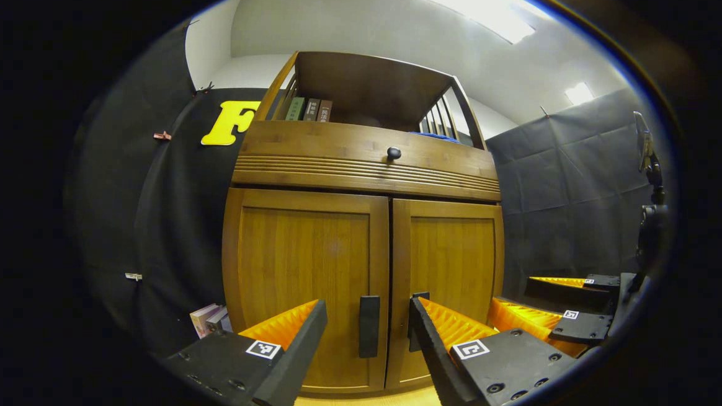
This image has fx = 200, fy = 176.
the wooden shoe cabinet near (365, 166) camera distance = 34.1 cm
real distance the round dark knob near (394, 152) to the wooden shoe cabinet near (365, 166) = 5.9 cm
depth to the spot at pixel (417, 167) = 36.1 cm
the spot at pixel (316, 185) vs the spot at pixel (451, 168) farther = the spot at pixel (451, 168)
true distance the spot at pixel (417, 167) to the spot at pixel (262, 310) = 40.0 cm
